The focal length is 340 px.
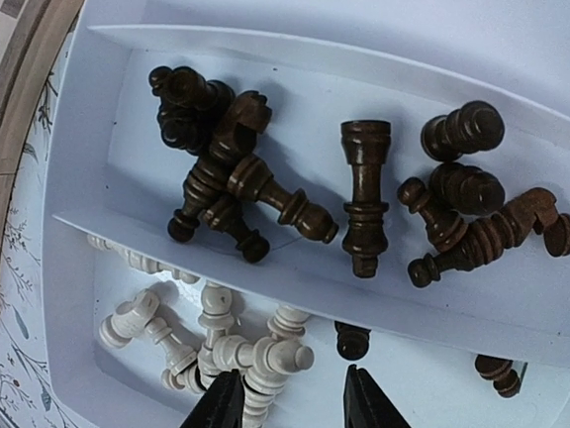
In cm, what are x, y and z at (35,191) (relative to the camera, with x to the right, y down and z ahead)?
(-14.9, -1.3, 16.3)

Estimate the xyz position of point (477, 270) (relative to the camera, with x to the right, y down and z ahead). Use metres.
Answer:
(0.075, 0.022, 0.116)

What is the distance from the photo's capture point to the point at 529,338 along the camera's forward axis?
0.103 m

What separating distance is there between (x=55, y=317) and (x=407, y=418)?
173mm

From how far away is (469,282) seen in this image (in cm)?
11.7

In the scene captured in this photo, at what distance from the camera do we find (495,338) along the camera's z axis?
0.330ft

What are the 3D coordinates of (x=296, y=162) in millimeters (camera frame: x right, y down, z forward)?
(4, -19, 126)

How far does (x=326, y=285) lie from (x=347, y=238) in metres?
0.020

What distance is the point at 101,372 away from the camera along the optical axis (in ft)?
0.542

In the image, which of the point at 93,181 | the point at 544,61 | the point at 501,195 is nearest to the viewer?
the point at 501,195

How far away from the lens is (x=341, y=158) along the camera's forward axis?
12.2 cm

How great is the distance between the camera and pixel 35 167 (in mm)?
161

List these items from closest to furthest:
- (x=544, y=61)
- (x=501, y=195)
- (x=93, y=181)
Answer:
(x=501, y=195), (x=544, y=61), (x=93, y=181)

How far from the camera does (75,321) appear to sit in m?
0.147

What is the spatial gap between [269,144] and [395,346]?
0.096 metres

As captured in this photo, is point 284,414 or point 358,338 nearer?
point 358,338

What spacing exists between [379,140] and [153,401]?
0.561 feet

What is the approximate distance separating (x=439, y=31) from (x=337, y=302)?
109 mm

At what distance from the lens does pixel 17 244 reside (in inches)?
6.82

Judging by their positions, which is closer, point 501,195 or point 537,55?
point 501,195

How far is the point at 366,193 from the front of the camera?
0.111 metres

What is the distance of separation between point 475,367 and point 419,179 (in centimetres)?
8.1
